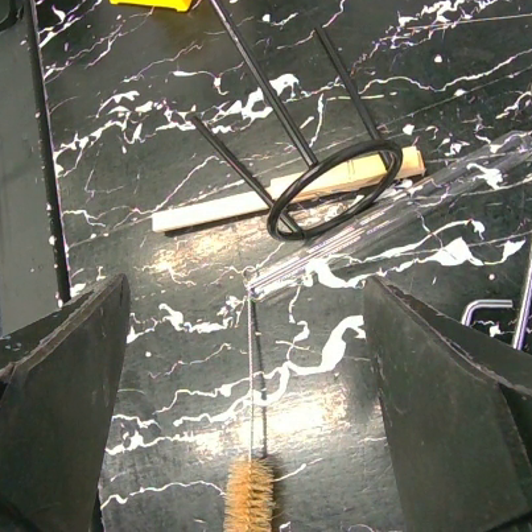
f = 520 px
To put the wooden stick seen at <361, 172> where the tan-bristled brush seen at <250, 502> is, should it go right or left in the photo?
left
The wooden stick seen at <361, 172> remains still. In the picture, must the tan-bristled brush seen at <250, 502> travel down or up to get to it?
up
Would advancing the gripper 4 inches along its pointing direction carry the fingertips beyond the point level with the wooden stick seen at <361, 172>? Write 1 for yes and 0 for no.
0
